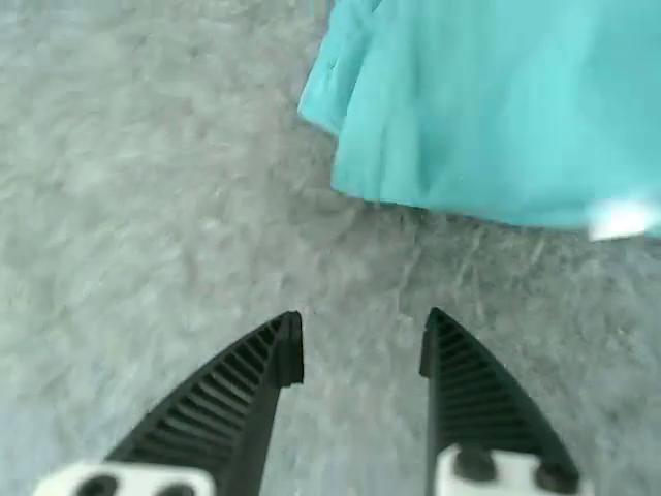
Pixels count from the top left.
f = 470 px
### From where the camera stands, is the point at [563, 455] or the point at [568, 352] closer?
The point at [563, 455].

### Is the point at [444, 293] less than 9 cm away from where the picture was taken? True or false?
False.

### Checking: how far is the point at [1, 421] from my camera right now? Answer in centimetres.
20.6 cm.

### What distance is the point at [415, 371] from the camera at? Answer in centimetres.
18.9 cm.

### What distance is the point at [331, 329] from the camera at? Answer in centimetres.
19.3 cm.

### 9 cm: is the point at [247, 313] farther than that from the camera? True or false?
True.

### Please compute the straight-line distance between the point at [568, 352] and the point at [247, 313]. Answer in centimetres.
13.0 cm.

